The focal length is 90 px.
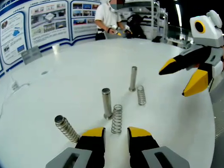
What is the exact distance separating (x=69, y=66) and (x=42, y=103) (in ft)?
0.725

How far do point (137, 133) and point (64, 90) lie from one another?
209mm

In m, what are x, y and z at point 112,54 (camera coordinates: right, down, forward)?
(0.003, -0.156, 0.465)

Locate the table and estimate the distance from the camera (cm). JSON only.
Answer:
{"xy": [111, 57], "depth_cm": 42.4}

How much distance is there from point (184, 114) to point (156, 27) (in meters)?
3.068

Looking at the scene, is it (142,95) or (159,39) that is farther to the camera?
(159,39)

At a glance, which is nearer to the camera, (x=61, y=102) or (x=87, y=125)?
(x=87, y=125)

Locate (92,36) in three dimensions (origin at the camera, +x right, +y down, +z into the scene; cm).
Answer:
(-56.2, -137.2, 229.4)

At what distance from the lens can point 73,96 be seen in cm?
19.7

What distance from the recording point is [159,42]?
3.935 ft

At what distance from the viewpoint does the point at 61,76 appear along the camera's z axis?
0.286 metres

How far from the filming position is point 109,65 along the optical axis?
343 millimetres

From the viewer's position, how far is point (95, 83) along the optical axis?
0.795 feet

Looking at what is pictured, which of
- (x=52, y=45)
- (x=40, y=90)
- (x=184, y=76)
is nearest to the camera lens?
(x=40, y=90)

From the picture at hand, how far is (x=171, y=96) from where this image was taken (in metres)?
0.181

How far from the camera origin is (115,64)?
0.351m

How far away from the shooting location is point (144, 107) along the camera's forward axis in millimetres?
163

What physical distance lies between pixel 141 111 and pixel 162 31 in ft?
12.437
